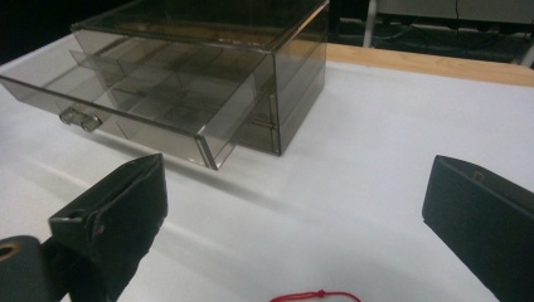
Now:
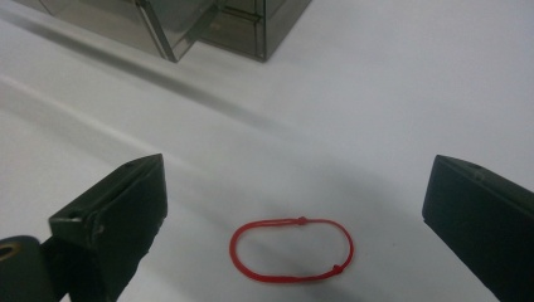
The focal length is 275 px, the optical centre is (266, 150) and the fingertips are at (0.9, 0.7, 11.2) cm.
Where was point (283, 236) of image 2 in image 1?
out of view
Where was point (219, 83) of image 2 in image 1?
[244, 176]
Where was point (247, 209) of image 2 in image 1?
[273, 284]
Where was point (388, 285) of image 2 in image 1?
out of view
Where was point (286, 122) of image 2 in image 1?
[301, 205]
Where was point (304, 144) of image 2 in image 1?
[318, 223]
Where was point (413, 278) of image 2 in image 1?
out of view
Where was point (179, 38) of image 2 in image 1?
[221, 147]
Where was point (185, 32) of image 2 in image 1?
[227, 141]
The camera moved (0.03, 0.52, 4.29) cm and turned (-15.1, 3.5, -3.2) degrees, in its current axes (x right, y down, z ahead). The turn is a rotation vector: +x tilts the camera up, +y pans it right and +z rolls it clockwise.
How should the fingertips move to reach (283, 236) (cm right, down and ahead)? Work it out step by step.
In image 1: out of view, so can't triangulate
Depth ≈ 14.7 cm
Right of the camera = (x − centre x) × depth ÷ focal length = (283 − 266) × 14.7 ÷ 275 = 0.9 cm
Down from the camera = (y − centre y) × depth ÷ focal length = (236 − 150) × 14.7 ÷ 275 = 4.6 cm
Offset = (right, down, depth) − fingertips = (0.9, 4.6, 14.7) − (0.9, 0.7, 11.2) = (0.0, 3.9, 3.5) cm
If I closed now, would that point be between the fingertips? no
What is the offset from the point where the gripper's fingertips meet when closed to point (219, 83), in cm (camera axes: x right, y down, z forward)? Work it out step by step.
In image 1: (244, 176)
Lens distortion: small
Corrected for the turn = (244, 176) rotated by (15.1, -3.5, 3.2) degrees = (227, 101)
Parallax in y = 101 − 83 = 18 px
Pixels from centre = 101 − 150 = -49 px
Depth = (focal length × move down − pixels from centre × move ahead) ÷ parallax = (275 × 0.52 − (-49) × 4.29) ÷ 18 = (143 − (-210.21)) ÷ 18 = 353.21 ÷ 18 = 19.6 cm
Right of the camera = (x − centre x) × depth ÷ focal length = (219 − 266) × 19.6 ÷ 275 = -3.3 cm
Down from the camera = (y − centre y) × depth ÷ focal length = (83 − 150) × 19.6 ÷ 275 = -4.8 cm
Offset = (right, down, depth) − fingertips = (-3.3, -4.8, 19.6) − (0.9, 0.7, 11.2) = (-4.2, -5.5, 8.4) cm
If I closed now, would that point be between the fingertips? no
